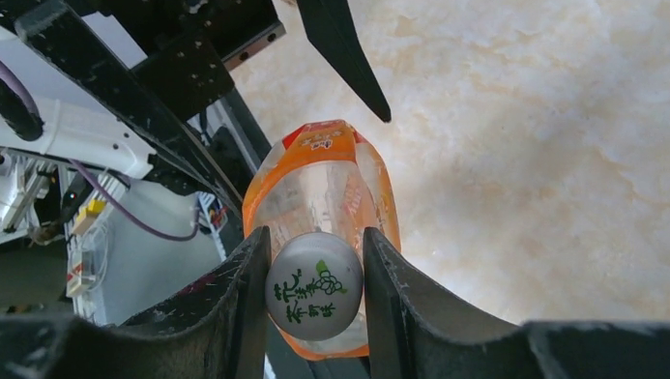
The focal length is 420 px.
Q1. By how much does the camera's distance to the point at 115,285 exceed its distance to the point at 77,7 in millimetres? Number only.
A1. 636

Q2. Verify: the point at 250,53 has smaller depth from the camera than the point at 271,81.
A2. Yes

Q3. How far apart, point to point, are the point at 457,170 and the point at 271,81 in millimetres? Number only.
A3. 352

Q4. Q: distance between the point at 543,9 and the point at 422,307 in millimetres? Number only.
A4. 415

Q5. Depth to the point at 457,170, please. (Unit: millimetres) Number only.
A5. 421

